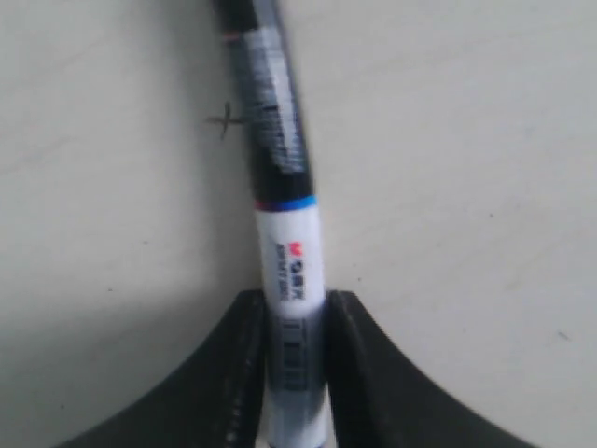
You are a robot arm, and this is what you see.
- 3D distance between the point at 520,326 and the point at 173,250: 91 mm
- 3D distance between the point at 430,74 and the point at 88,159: 85 mm
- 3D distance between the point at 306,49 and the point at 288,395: 81 mm
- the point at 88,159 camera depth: 114 mm
